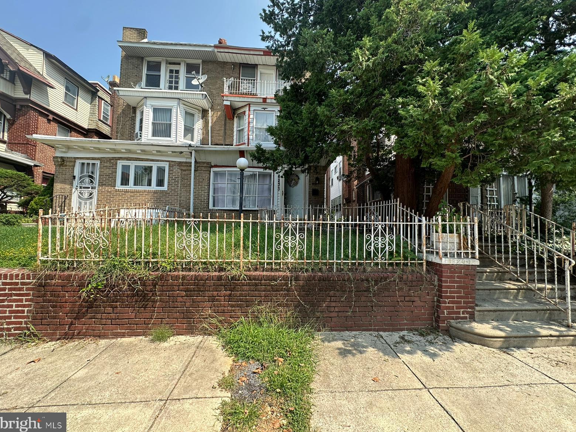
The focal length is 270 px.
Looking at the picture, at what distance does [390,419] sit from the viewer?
8.34 feet

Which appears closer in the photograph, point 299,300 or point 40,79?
point 299,300

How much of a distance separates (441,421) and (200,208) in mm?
11595

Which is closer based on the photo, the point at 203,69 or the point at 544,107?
the point at 544,107

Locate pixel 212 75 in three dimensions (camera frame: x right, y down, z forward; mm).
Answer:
(-4167, -7749, 14604)

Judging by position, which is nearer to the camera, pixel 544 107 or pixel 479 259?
pixel 544 107

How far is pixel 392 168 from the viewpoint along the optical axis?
9824 mm

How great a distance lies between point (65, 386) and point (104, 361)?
51 cm

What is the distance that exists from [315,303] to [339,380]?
1298mm

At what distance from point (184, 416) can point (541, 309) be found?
573cm

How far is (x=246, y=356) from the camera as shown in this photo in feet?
11.6

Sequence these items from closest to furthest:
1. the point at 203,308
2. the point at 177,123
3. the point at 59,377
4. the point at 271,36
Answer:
1. the point at 59,377
2. the point at 203,308
3. the point at 271,36
4. the point at 177,123

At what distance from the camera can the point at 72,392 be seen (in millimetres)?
2893

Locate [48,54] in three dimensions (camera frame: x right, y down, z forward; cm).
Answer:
(-1474, -998, 1642)

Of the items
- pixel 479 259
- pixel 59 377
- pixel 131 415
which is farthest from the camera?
pixel 479 259

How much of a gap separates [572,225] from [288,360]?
666 cm

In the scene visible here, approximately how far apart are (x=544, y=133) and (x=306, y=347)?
16.8 ft

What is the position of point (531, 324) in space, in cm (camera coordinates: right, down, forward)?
(400, 179, 435)

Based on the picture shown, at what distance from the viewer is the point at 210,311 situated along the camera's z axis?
4212 millimetres

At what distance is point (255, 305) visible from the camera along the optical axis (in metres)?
4.25

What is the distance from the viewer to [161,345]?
3.92 meters

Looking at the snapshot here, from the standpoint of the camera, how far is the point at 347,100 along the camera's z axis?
594cm

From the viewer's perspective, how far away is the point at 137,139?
13.6 meters
